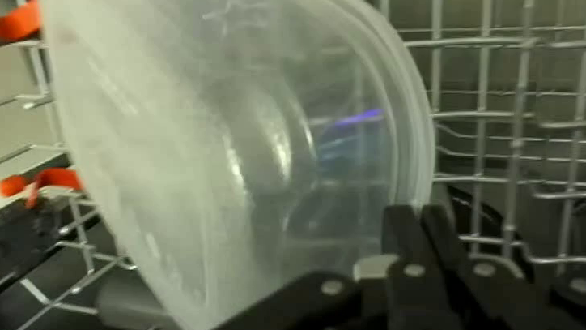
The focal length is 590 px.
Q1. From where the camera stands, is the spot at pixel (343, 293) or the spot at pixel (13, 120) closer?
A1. spot at pixel (343, 293)

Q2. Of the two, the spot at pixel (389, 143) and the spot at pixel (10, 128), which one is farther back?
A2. spot at pixel (10, 128)

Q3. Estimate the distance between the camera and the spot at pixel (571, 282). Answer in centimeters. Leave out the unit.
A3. 11.9

